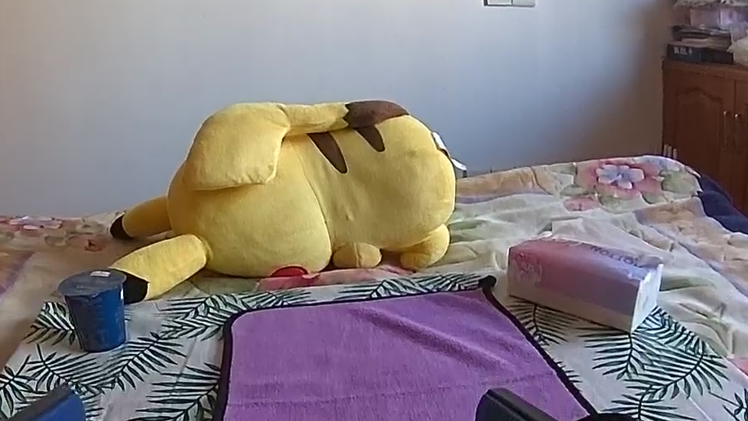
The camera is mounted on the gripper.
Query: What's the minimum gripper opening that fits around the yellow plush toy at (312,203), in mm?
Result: Somewhere near 211 mm.
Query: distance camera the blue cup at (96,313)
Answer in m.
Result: Looks like 0.55 m.
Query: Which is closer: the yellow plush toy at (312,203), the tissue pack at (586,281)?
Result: Looks like the tissue pack.
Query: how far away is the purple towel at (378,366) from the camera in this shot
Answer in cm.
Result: It's roughly 50 cm from the lens.
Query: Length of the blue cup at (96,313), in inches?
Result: 3 in or so.
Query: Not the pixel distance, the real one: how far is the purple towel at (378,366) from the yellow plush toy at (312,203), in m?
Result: Estimated: 0.30 m.
